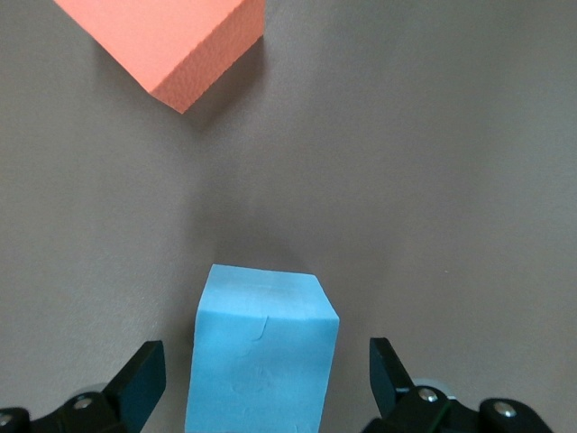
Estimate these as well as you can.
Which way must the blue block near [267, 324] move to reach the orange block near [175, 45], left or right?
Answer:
left
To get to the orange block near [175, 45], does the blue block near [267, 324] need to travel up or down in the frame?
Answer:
up
